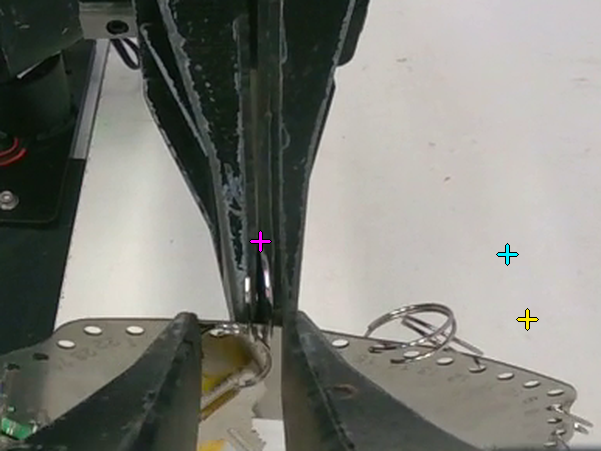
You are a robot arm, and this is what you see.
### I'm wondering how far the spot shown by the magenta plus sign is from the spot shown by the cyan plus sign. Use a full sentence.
The real-world distance between the spot shown by the cyan plus sign and the spot shown by the magenta plus sign is approximately 37.2 cm.

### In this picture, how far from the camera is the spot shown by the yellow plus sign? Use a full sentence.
Measured from the camera, the spot shown by the yellow plus sign is 45.5 cm away.

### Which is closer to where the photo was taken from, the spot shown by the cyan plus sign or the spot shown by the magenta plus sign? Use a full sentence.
Measured from the camera, the closer of the spot shown by the cyan plus sign and the spot shown by the magenta plus sign is the spot shown by the magenta plus sign.

